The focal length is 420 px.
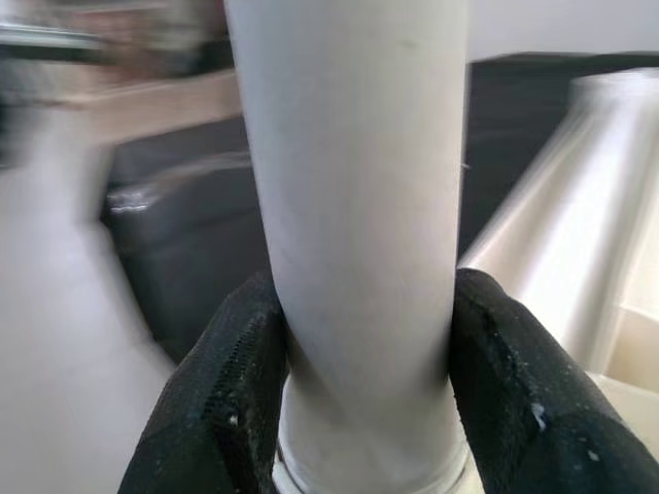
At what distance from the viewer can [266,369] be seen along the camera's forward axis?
0.07 m

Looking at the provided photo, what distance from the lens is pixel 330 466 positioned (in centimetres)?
9.0

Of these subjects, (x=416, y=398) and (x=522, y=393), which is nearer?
(x=522, y=393)

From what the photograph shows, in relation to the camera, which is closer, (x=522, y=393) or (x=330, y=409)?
(x=522, y=393)

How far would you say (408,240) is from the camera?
67 millimetres

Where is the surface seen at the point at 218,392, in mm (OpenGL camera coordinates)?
(-16, -22, -61)

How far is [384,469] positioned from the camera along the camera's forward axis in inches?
3.47

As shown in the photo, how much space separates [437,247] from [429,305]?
1.1 cm

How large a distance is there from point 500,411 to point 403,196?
0.121ft

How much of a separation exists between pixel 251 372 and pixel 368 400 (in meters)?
0.03

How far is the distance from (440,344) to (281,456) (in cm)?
4.6

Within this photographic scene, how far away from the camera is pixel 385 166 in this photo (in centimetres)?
6.2

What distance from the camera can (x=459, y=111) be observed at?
6.4cm

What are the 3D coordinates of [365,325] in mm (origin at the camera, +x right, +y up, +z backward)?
(6, -14, -72)

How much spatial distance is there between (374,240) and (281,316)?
0.03m

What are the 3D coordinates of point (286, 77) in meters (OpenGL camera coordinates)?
(-0.006, 0.024, -0.060)

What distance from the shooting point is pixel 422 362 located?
0.258 ft

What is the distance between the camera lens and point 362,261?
6.7 centimetres

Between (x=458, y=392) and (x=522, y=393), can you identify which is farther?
(x=458, y=392)

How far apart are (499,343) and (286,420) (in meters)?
0.05

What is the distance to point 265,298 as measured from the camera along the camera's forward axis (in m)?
0.08
